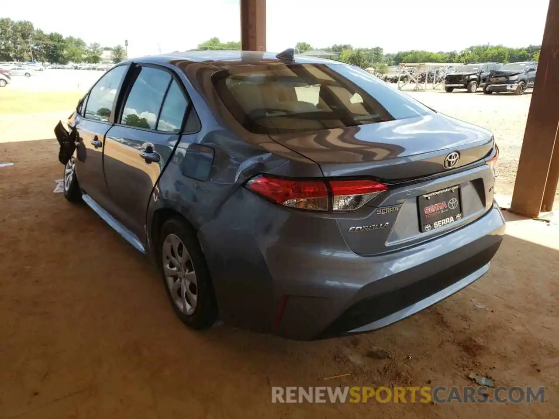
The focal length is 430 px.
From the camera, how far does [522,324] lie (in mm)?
2695

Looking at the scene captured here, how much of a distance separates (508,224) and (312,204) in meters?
3.27

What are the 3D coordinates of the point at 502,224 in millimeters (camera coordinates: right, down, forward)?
(1246, 87, 2412)

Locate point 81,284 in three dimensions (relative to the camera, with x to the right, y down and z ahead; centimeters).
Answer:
(-145, 55, 315)

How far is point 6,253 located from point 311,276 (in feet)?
10.1

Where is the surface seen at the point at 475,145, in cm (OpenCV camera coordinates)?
(98, -32, 215)

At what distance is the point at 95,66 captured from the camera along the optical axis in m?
52.1

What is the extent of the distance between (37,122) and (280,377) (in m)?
12.9

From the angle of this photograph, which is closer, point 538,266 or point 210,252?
point 210,252

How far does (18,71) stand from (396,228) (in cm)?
4306

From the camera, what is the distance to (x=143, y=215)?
281 cm

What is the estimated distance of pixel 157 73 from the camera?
9.21 feet

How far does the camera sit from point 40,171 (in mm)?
6418

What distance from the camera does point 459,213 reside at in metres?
2.17

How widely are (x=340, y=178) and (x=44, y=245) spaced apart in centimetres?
314

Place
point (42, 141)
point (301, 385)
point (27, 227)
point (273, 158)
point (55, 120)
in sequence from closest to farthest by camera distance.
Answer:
1. point (273, 158)
2. point (301, 385)
3. point (27, 227)
4. point (42, 141)
5. point (55, 120)

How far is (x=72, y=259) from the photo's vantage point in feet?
11.7

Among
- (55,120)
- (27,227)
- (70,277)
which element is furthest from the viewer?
(55,120)

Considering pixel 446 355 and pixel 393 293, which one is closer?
pixel 393 293

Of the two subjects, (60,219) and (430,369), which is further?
(60,219)

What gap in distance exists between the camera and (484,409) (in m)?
2.04

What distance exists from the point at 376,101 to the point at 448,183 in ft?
2.67

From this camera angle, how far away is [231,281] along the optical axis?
205 cm
